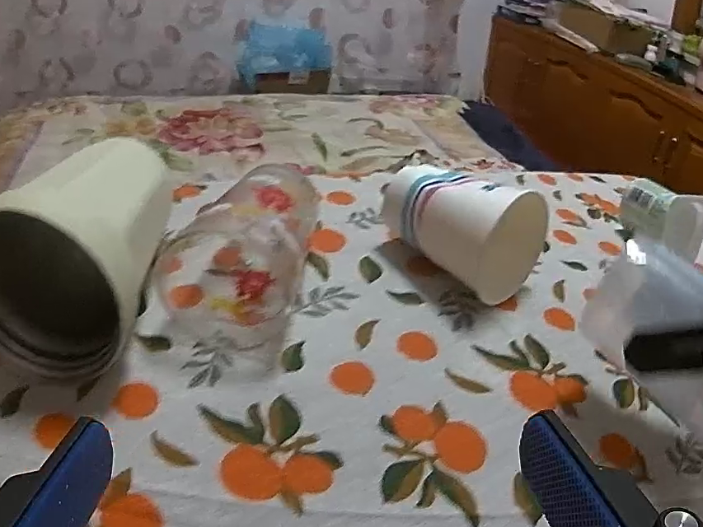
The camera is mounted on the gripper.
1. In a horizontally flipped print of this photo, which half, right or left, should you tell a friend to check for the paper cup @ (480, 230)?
left
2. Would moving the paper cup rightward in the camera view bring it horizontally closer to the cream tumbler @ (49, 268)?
no
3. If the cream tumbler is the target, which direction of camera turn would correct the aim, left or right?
left
